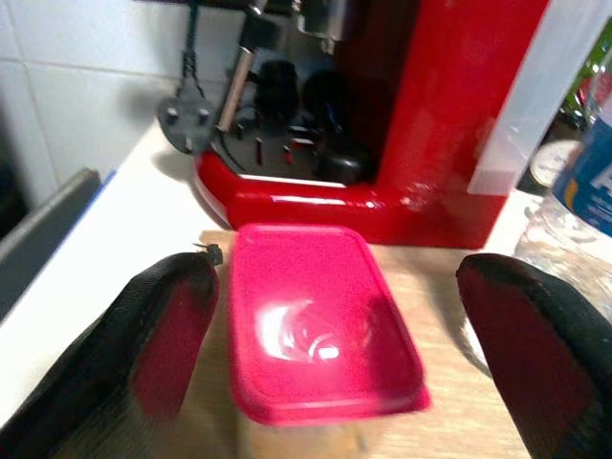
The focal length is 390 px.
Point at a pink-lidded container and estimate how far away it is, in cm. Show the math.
Pixel: (326, 362)
Endpoints: (229, 341), (411, 341)
Span in pixels = 411 - 229 = 182 px
Real span ≈ 6.2 cm
Distance from the camera = focal length · real span / span in pixels = 390 · 6.2 / 182 = 13.3 cm
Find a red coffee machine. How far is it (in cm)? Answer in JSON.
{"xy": [427, 67], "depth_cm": 21.8}
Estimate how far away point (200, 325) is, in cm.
9.0
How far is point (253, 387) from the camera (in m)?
0.117
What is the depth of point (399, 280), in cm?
26.4
